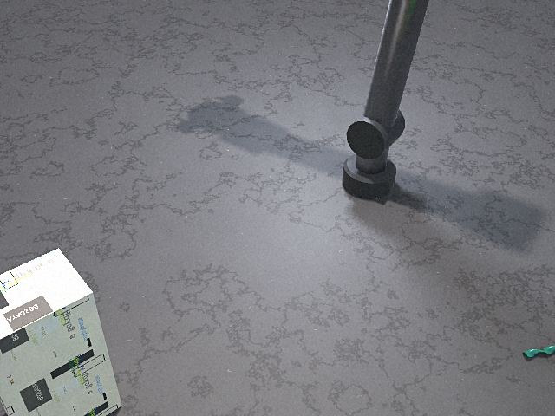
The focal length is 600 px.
pixel [127, 348] camera depth: 647 millimeters.
pixel [182, 3] camera depth: 1385 millimeters.
pixel [162, 261] camera depth: 750 millimeters.
pixel [75, 387] camera depth: 533 millimeters.
